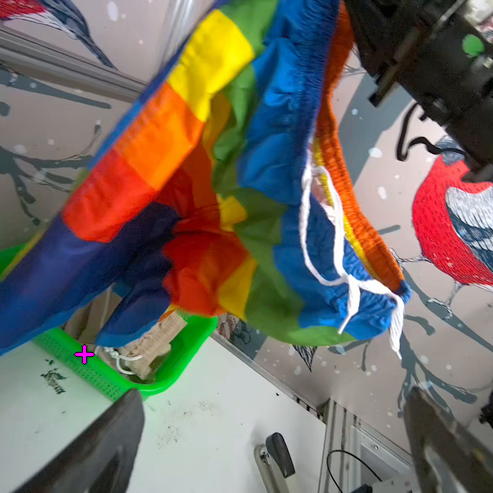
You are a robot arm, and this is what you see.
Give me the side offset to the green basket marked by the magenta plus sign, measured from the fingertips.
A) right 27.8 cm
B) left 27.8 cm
B
